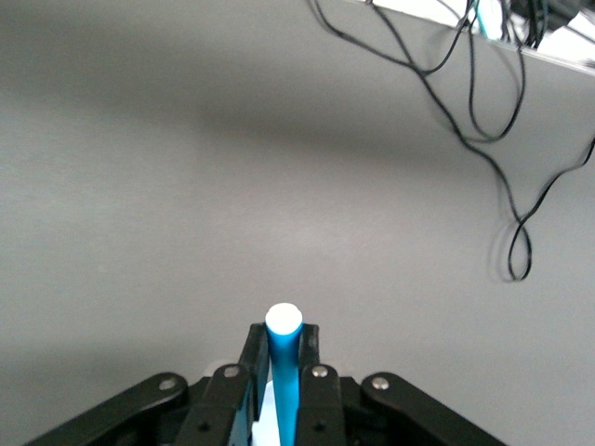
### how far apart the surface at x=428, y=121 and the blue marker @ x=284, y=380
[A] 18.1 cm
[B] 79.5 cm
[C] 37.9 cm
[C]

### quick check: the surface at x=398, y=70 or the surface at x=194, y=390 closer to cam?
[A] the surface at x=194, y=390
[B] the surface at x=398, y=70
[A]

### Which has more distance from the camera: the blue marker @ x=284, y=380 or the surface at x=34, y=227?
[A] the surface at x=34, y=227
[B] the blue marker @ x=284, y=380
[A]

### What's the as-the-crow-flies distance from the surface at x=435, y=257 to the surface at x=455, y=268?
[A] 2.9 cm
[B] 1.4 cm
[A]

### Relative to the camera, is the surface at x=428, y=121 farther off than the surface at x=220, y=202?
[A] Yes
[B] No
[A]

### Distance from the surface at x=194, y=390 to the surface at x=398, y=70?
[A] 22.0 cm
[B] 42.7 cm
[B]

